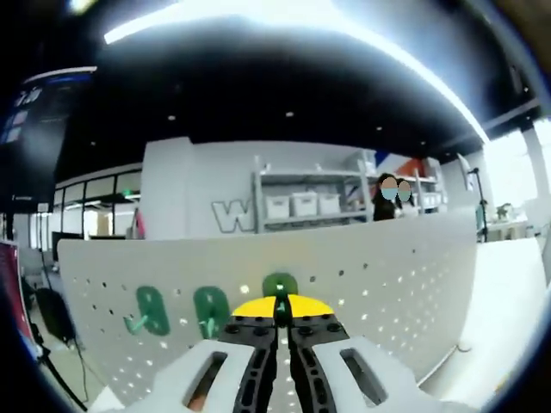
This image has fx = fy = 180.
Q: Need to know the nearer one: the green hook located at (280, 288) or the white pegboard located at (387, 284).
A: the green hook
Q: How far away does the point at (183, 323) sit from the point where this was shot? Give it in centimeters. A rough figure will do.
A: 11 centimeters
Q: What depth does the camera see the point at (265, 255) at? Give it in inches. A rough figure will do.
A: 5 inches
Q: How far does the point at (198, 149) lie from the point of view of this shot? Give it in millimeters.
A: 2547 millimeters
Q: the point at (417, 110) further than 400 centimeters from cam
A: no
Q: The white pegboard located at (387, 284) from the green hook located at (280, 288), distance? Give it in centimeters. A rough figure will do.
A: 11 centimeters
